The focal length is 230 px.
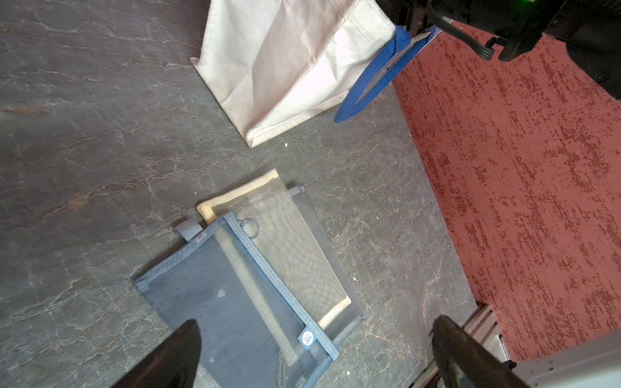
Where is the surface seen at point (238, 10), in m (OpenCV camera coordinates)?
(-0.085, -0.202, 0.281)

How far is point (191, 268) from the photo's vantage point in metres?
0.275

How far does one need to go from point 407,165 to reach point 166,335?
1.953 feet

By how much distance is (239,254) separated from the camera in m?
0.309

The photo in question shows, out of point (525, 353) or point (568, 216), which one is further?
point (525, 353)

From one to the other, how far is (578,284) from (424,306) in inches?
13.52

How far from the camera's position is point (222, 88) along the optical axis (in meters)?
0.360

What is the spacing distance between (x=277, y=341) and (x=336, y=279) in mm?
120

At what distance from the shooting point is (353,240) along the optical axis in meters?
0.429

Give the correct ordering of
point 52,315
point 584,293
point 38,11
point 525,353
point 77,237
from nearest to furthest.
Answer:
point 52,315 < point 77,237 < point 38,11 < point 584,293 < point 525,353

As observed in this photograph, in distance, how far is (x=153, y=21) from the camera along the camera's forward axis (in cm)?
35.1

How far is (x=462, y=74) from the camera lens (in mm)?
632

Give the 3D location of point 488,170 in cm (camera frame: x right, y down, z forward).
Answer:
(46.7, -5.7, 60.2)

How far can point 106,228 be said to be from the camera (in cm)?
24.6

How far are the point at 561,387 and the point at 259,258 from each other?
1.180 feet

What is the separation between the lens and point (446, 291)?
1.750ft

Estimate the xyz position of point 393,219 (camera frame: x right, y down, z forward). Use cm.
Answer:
(18.5, 5.4, 51.4)

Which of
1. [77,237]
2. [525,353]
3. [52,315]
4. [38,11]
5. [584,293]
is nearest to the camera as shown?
[52,315]

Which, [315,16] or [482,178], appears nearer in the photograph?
[315,16]

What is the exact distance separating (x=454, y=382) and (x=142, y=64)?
42.8cm

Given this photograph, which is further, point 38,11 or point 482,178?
point 482,178

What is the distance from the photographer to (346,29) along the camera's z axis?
235 mm

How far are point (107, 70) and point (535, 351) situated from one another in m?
0.975
